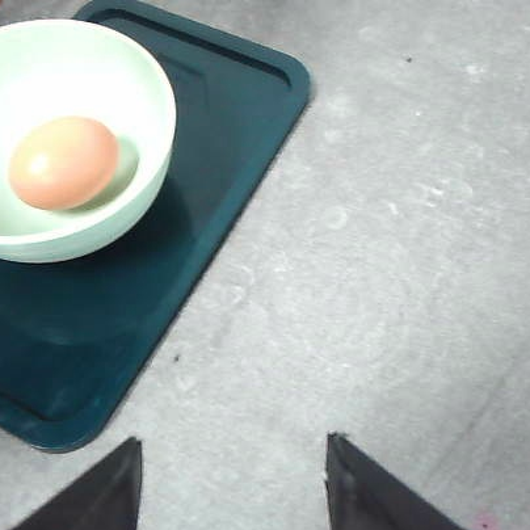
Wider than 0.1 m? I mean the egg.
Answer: no
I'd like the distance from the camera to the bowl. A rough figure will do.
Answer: about 0.31 m
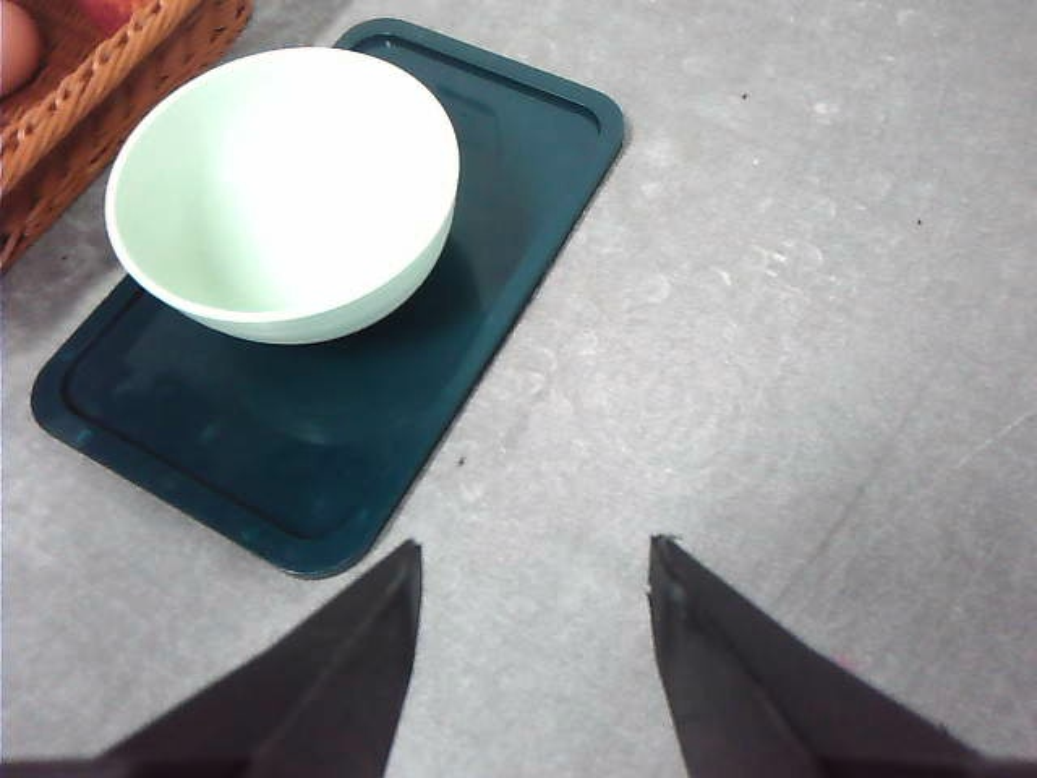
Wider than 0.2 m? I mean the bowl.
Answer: no
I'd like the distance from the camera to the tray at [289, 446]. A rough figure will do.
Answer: about 0.30 m
